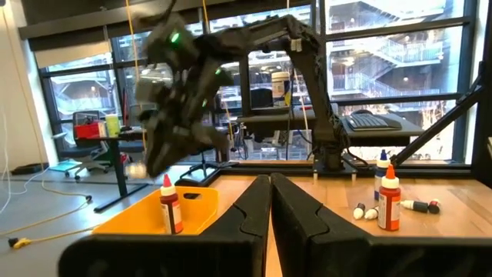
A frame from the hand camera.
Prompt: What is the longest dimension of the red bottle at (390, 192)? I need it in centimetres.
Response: About 12 cm, I think.

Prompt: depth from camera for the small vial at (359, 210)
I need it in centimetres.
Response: About 50 cm from the camera.

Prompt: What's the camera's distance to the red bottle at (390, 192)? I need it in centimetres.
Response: Estimated at 43 cm.

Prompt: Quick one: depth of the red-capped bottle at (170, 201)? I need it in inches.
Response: Roughly 19 in from the viewpoint.

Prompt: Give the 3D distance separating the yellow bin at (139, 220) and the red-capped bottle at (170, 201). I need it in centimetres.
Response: Just about 6 cm.

